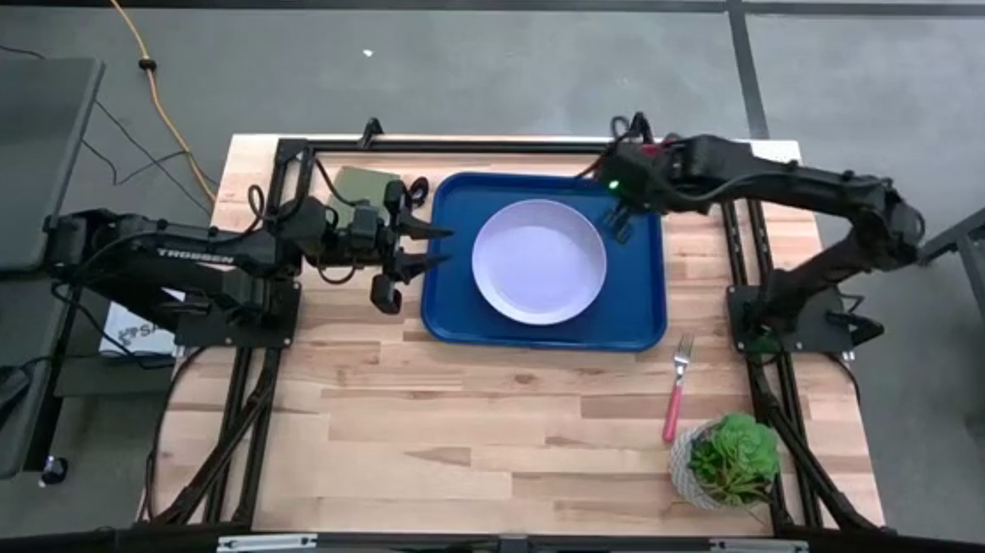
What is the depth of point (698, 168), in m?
0.66
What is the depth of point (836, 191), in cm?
64.3
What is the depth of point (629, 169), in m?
0.71
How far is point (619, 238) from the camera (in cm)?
83.1
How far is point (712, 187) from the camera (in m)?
0.66
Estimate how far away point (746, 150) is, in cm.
66.8
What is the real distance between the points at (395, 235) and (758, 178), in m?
0.48
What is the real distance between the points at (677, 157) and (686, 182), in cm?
15.9
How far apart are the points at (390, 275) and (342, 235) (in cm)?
10.0
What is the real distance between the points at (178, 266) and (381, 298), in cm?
32.4
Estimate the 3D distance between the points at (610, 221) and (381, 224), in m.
0.33
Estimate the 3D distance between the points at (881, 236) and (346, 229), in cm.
67.7
